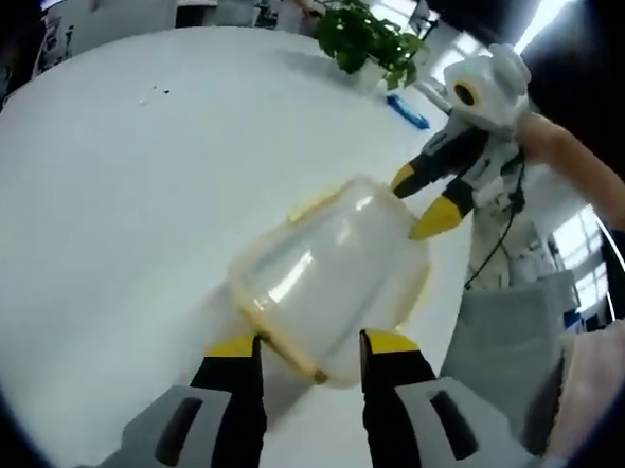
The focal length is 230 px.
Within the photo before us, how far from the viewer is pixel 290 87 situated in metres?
0.420

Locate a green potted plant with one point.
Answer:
(369, 36)

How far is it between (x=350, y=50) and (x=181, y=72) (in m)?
0.464

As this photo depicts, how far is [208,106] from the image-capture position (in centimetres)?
28.3

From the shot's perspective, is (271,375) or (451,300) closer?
(271,375)

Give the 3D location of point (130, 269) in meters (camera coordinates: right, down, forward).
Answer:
(-0.156, 0.031, 0.145)

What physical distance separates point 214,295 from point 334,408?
14.8 cm

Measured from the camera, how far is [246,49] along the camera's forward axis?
483 millimetres

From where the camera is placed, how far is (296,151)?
1.000ft

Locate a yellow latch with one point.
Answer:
(290,355)

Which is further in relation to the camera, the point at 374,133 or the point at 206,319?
the point at 374,133

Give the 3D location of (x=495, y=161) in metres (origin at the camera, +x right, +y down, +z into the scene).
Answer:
(0.156, -0.061, 0.137)

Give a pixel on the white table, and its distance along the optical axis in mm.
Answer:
(125, 209), 164 mm

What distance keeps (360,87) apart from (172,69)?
52.9 cm

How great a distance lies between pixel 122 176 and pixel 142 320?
0.157 m

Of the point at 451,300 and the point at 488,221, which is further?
the point at 488,221

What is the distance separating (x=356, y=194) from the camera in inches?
8.36

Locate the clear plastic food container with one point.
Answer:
[332, 277]

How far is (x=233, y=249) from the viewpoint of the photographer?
0.652 feet

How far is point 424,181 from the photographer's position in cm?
21.6

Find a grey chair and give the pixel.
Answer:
(506,346)

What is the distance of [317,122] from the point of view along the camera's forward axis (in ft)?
1.229
